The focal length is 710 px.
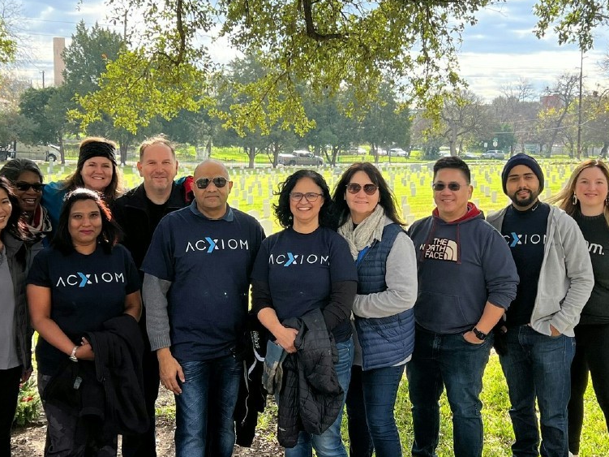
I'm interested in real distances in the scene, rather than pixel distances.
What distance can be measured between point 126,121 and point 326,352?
743 cm

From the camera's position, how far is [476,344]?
4316 millimetres

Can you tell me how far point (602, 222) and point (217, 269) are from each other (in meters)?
2.50

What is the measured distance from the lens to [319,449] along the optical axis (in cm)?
404

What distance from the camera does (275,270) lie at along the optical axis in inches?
157

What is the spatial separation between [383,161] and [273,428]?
68.3m

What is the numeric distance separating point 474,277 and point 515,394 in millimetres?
990

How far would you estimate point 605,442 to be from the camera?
5.67 m

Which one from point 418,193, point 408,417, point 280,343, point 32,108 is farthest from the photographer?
point 32,108

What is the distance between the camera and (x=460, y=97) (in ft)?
30.3

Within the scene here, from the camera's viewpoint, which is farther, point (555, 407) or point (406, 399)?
point (406, 399)

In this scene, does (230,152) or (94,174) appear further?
(230,152)

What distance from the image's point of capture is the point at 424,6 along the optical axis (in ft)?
27.2

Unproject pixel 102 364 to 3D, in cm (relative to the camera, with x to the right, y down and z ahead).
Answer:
(-111, 74, 394)

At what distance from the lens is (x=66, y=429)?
4059 millimetres

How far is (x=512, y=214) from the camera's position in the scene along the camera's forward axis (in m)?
4.68

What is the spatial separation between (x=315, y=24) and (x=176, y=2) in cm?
191

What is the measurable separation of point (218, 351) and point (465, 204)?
175cm

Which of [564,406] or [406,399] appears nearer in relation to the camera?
[564,406]

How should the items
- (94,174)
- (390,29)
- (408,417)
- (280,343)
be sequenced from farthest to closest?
1. (390,29)
2. (408,417)
3. (94,174)
4. (280,343)

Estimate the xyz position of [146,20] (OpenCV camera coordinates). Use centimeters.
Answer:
(-214, -282, 959)

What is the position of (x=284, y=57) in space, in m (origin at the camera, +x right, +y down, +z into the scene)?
(-0.27, -2.29, 9.49)

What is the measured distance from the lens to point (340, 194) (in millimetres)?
4285
